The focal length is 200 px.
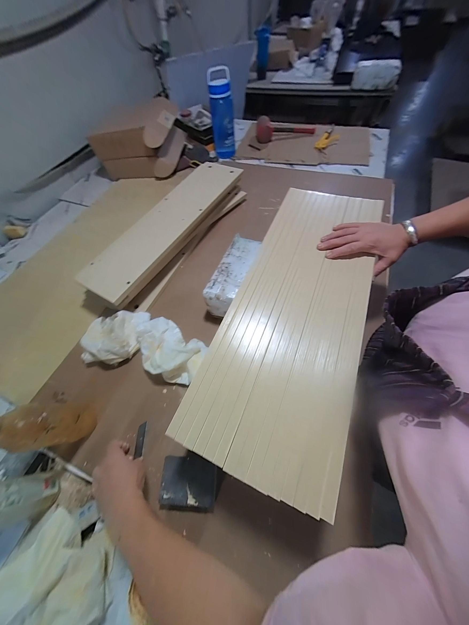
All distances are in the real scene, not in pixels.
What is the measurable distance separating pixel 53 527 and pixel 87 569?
8.5 centimetres

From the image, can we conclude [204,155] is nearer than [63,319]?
No

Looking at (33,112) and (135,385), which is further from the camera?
(33,112)

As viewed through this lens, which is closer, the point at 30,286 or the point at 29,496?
the point at 29,496

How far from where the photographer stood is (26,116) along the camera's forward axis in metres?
0.744

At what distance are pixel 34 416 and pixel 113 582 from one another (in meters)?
0.313

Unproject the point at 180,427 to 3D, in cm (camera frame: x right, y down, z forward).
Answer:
(-7.8, 16.6, 28.6)

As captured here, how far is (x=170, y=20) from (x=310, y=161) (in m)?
1.395

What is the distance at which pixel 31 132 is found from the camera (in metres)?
0.777

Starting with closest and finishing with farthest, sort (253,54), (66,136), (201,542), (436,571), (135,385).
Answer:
(436,571) < (201,542) < (135,385) < (66,136) < (253,54)

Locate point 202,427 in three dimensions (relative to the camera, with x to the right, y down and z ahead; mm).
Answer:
(-46, 166, 288)

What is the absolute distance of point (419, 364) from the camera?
0.219m

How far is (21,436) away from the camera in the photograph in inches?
12.02

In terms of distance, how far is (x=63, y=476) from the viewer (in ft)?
1.376

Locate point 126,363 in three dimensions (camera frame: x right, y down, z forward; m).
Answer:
(-0.276, 0.130, 0.508)

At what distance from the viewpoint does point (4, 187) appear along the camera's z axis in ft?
2.577

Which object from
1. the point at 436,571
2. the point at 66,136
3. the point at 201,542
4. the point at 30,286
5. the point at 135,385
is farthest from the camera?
the point at 66,136

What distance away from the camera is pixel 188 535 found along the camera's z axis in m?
0.346

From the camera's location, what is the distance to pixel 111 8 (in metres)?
0.910

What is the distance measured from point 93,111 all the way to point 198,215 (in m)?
0.962

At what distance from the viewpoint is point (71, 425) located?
374 millimetres

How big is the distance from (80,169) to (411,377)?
1.446 m

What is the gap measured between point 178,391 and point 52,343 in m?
0.473
